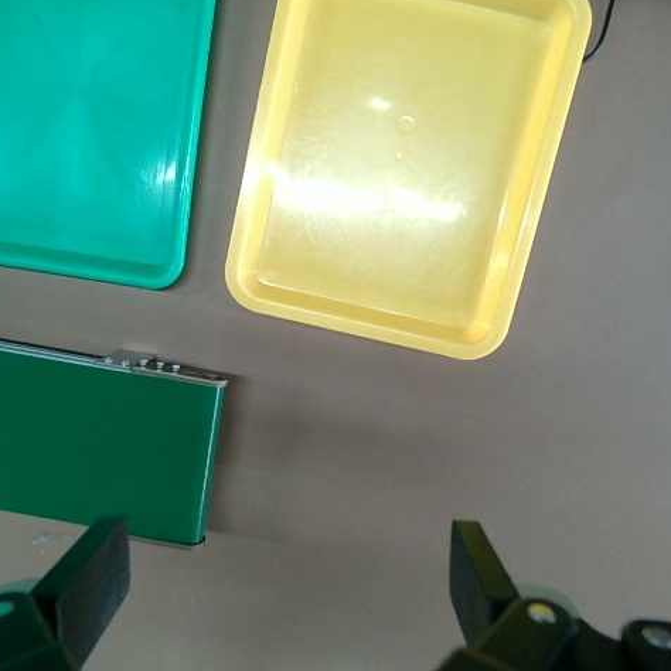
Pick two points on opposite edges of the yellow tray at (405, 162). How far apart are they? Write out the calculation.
Actual size ≈ 26.4 cm
Edge pixels: (254, 123), (548, 181)
Apparent size = √((548 − 254)² + (181 − 123)²) = 300 px
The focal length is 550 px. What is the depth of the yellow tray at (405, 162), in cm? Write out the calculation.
Distance = focal length × actual size ÷ apparent size = 550 × 26.4 ÷ 300 = 48.4 cm
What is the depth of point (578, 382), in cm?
53.2
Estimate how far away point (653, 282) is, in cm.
51.6
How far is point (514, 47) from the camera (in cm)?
48.9
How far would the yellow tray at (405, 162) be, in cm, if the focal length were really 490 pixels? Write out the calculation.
Distance = focal length × actual size ÷ apparent size = 490 × 26.4 ÷ 300 = 43.1 cm
